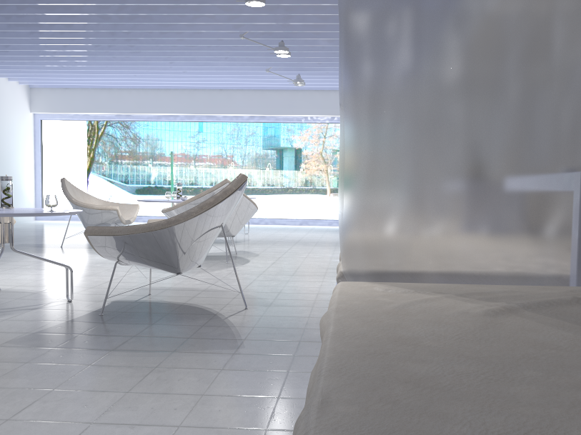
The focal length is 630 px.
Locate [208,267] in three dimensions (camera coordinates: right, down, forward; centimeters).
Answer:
(-69, 42, 540)

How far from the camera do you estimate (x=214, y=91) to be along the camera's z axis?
457 inches

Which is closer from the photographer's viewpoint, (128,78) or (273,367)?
(273,367)

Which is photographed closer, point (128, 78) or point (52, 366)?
point (52, 366)

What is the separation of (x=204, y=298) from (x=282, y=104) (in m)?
8.02

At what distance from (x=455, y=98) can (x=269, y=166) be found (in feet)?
37.5

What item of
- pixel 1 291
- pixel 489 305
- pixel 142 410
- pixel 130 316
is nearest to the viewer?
pixel 489 305

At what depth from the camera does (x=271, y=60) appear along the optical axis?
29.6ft

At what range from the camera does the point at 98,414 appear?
1.89 m

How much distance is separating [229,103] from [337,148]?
2.70 metres

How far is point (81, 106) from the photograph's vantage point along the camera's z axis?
39.0ft

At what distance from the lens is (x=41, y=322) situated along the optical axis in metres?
3.17

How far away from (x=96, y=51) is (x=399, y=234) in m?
7.86

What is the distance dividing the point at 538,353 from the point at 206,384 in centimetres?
136

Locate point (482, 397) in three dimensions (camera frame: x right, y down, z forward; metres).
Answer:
(0.26, 0.24, 0.84)

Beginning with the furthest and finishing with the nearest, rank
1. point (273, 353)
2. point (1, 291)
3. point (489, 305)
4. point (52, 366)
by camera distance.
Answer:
point (1, 291) → point (273, 353) → point (52, 366) → point (489, 305)

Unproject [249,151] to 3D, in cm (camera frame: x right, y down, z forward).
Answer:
(-86, -138, 1339)

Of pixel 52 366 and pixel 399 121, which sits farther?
pixel 52 366

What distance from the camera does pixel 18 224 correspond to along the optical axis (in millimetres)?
10854

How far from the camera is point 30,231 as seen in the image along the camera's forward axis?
9256mm

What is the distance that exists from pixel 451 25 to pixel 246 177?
1.74m

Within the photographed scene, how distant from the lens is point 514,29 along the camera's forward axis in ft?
6.52

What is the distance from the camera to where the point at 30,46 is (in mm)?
8638
